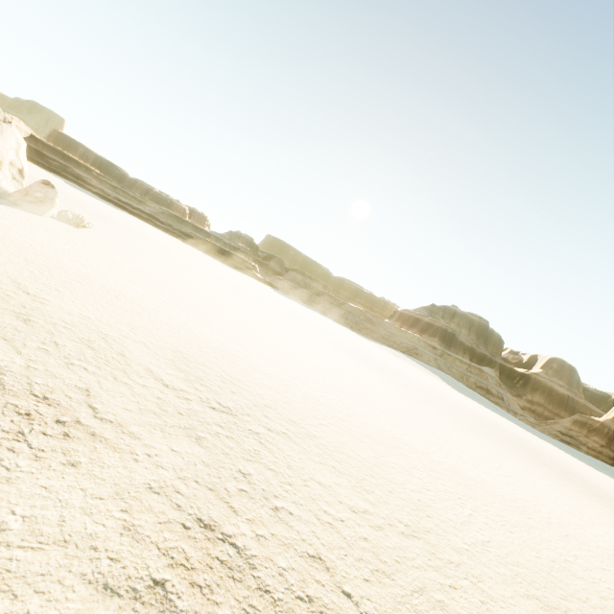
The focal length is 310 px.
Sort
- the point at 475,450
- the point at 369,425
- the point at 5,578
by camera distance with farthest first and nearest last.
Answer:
the point at 475,450, the point at 369,425, the point at 5,578

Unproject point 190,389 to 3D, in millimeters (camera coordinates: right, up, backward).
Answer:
(-2213, -1557, -5828)

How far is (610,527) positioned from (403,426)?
1022cm

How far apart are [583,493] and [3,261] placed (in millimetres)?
28142

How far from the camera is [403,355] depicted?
76.6 m

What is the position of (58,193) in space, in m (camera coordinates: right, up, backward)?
(-12.93, 5.90, -15.95)

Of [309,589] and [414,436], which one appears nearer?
[309,589]

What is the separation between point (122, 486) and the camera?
3.09 meters

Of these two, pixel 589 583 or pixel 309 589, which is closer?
pixel 309 589

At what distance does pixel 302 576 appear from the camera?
314cm

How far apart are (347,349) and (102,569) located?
28.7 m

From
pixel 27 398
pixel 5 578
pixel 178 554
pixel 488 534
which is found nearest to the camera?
pixel 5 578

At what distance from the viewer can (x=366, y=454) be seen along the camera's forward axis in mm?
7109

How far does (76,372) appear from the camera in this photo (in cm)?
452

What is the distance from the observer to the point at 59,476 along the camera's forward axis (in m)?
2.86

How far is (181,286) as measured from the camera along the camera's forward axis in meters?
16.8

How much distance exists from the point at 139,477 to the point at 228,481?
3.60 ft

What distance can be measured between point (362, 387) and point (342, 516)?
1077 cm

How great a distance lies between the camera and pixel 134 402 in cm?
454

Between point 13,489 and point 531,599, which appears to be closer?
point 13,489

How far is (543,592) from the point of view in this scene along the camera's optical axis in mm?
5184

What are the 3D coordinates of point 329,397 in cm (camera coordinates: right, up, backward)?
(75, -300, -1016)

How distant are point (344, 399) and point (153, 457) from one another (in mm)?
8050
